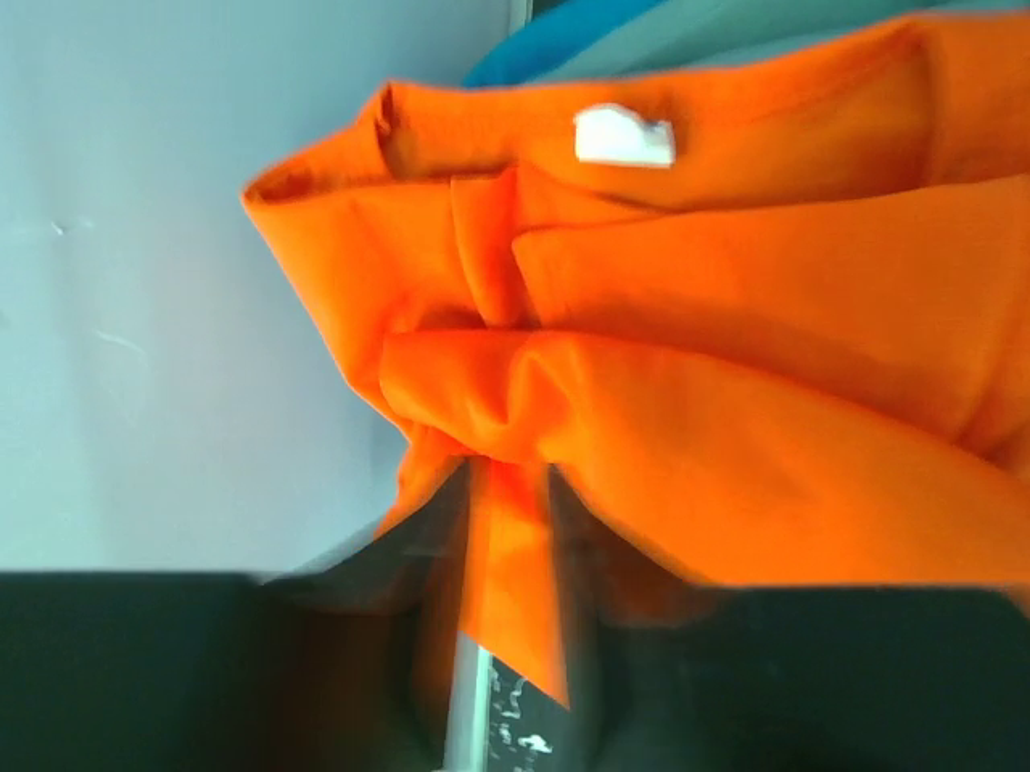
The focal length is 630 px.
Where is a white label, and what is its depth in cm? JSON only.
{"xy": [626, 135], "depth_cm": 16.1}
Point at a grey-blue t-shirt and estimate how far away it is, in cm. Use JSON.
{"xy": [531, 55], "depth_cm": 22.3}
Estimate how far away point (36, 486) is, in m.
0.206
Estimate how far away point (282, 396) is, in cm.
26.7
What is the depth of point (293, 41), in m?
0.228
